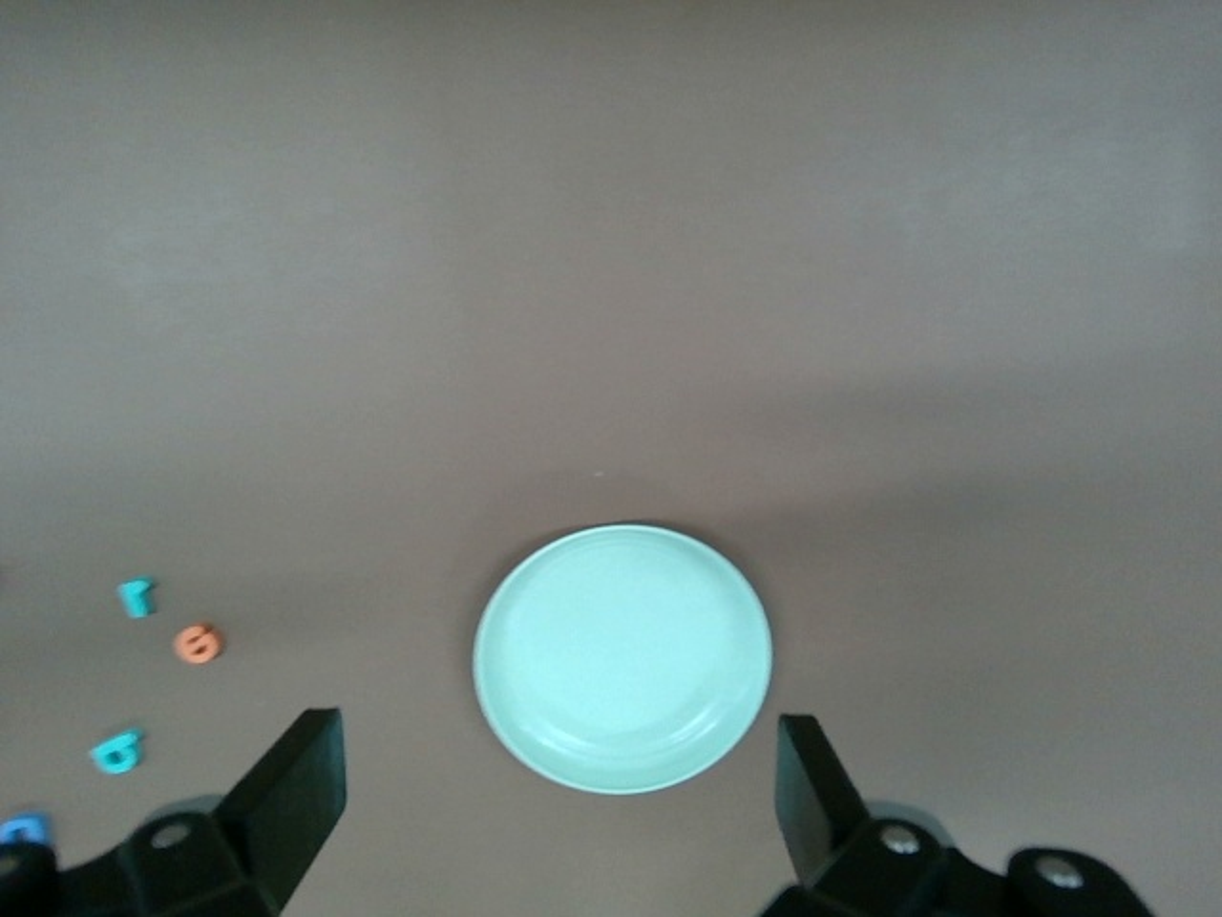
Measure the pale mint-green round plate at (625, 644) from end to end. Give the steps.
Real size ≈ 19.9 cm
Edge pixels: (474, 660), (770, 660)
Size in the image = 770 - 474 = 296 px
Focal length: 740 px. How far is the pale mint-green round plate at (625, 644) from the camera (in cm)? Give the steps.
Depth = focal length × real size / size in the image = 740 × 19.9 / 296 = 49.7 cm
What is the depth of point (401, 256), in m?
0.456
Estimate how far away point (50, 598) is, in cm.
49.4
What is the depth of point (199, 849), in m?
0.104
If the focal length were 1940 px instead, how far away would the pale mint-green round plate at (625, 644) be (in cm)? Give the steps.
Depth = focal length × real size / size in the image = 1940 × 19.9 / 296 = 130.4 cm
